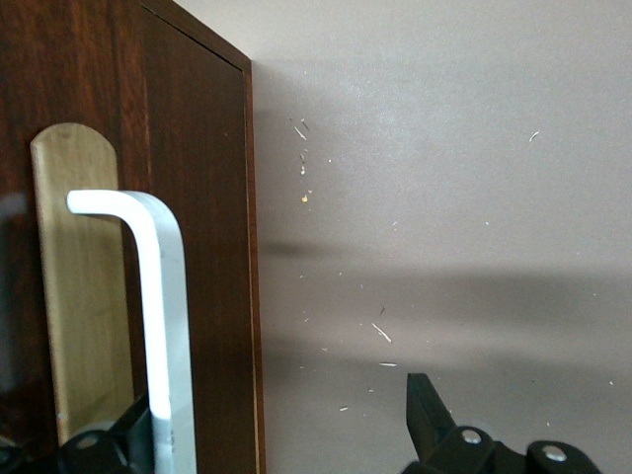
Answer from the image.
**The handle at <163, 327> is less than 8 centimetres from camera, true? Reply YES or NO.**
NO

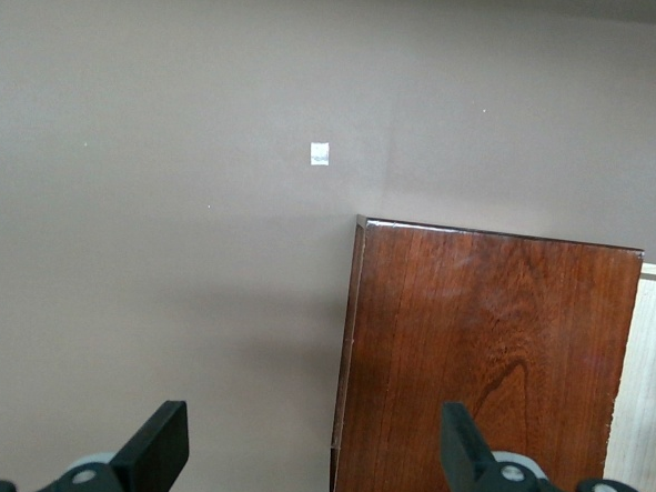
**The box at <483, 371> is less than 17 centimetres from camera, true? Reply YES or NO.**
NO

